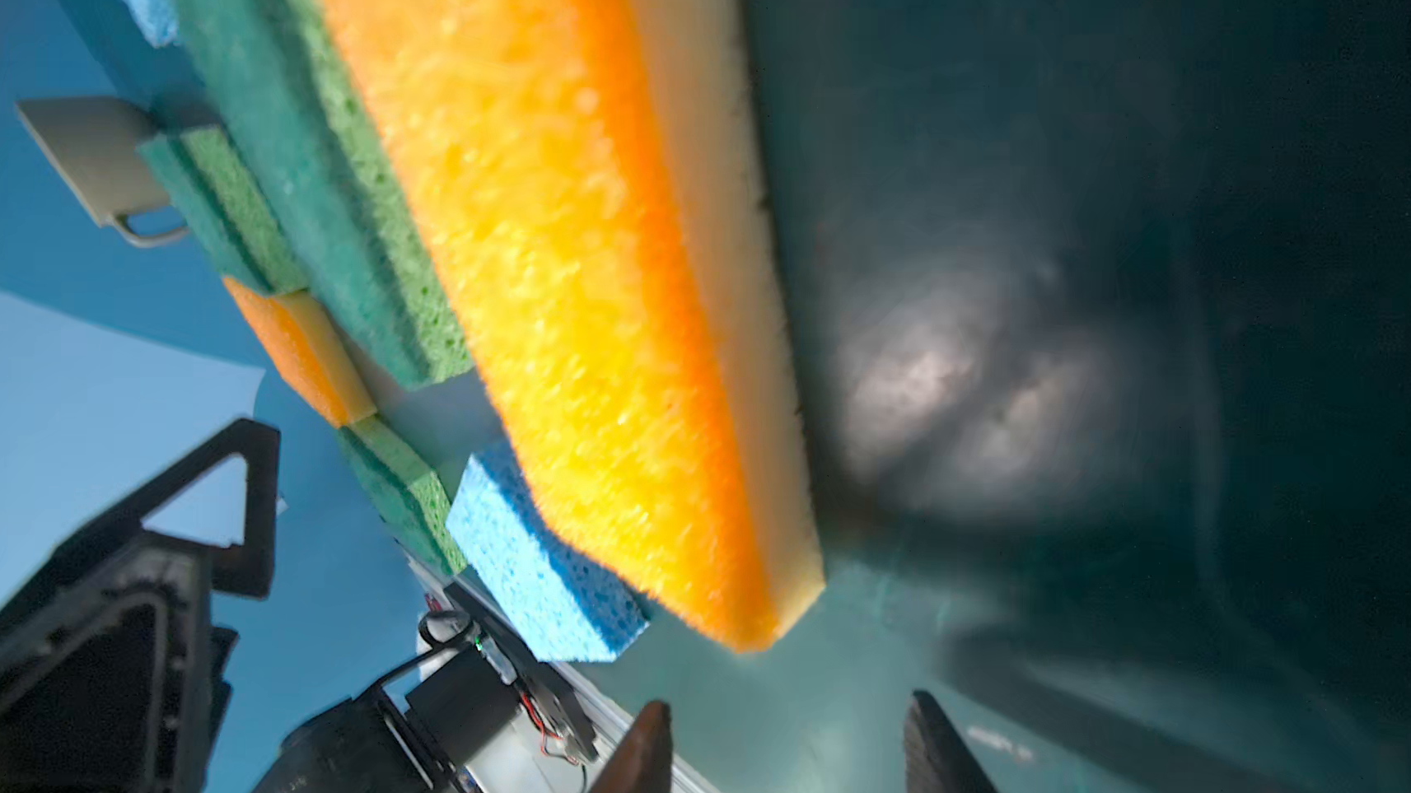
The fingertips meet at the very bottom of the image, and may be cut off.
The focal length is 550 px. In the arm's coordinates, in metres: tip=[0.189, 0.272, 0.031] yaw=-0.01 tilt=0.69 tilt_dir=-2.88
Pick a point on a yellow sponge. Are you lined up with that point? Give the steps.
Yellow sponge: pixel (550, 76)
Going straight down, the gripper lands at: (857, 633)
Error right in the image ~ -0.034 m
Error up in the image ~ 0.090 m
Image right, in the arm's axes = (cos(yaw), sin(yaw)) = (cos(-0.01), sin(-0.01)) = (1.000, -0.010)
Image up, in the arm's axes = (-sin(yaw), cos(yaw)) = (0.010, 1.000)
Move = error right * image right + error up * image up = -0.034 * (1.000, -0.010) + 0.090 * (0.010, 1.000) = (-0.033, 0.090) m
New position = tip + move = (0.189, 0.272) + (-0.033, 0.090) = (0.156, 0.362) m
Distance to move = sqrt((-0.033)**2 + 0.090**2) = 0.096 m
Lined up (within 0.02 m)? 0.096 >= 0.02, so no
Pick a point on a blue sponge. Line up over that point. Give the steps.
Blue sponge: pixel (567, 602)
Going straight down, the gripper lands at: (857, 633)
Error right in the image ~ -0.093 m
Error up in the image ~ -0.053 m (measured in the arm's xy plane; from this camera angle, the point appears above the landing spot)
Image right, in the arm's axes = (cos(yaw), sin(yaw)) = (cos(-0.01), sin(-0.01)) = (1.000, -0.010)
Image up, in the arm's axes = (-sin(yaw), cos(yaw)) = (0.010, 1.000)
Move = error right * image right + error up * image up = -0.093 * (1.000, -0.010) + (-0.053) * (0.010, 1.000) = (-0.094, -0.052) m
New position = tip + move = (0.189, 0.272) + (-0.094, -0.052) = (0.095, 0.220) m
Distance to move = sqrt((-0.094)**2 + (-0.052)**2) = 0.107 m
Lined up to begin with (within 0.02 m)? 0.107 >= 0.02, so no
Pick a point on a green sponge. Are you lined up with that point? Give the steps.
Green sponge: pixel (402, 485)
Going straight down, the gripper lands at: (857, 633)
Error right in the image ~ -0.263 m
Error up in the image ~ -0.103 m (measured in the arm's xy plane; from this camera angle, the point appears above the landing spot)
Image right, in the arm's axes = (cos(yaw), sin(yaw)) = (cos(-0.01), sin(-0.01)) = (1.000, -0.010)
Image up, in the arm's axes = (-sin(yaw), cos(yaw)) = (0.010, 1.000)
Move = error right * image right + error up * image up = -0.263 * (1.000, -0.010) + (-0.103) * (0.010, 1.000) = (-0.264, -0.100) m
New position = tip + move = (0.189, 0.272) + (-0.264, -0.100) = (-0.075, 0.172) m
Distance to move = sqrt((-0.264)**2 + (-0.100)**2) = 0.282 m
Lined up (within 0.02 m)? 0.282 >= 0.02, so no
